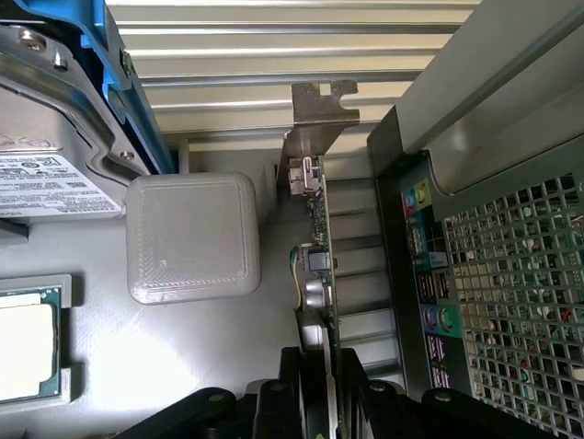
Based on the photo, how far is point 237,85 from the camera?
25.1cm

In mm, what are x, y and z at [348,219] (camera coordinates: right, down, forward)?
(37, 0, 241)

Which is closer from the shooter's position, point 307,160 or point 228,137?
point 307,160

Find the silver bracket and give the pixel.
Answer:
(315,120)

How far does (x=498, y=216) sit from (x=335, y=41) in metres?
0.185

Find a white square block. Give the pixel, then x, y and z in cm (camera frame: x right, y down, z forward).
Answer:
(192, 238), at (-2.2, 0.4, 7.9)

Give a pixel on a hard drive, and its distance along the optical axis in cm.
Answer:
[44,137], 10.6 cm

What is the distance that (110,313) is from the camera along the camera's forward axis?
19.9cm

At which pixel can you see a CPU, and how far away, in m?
[21, 340], 0.177 m

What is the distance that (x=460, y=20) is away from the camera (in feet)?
0.960

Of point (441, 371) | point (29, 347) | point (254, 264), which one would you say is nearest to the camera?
point (254, 264)

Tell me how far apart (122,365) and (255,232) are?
16.1 centimetres

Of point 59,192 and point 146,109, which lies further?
point 59,192

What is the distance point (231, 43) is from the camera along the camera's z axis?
0.256 metres

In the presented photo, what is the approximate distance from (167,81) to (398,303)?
0.686 ft

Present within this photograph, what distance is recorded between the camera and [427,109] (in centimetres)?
17.6

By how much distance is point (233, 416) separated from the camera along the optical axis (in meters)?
0.093

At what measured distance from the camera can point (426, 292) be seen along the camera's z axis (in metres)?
0.210

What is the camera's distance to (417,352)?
21.4cm

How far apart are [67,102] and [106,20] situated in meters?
0.024

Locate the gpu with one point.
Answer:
(322, 230)

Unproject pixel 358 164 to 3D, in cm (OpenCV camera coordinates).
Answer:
(4.5, -3.8, 24.9)
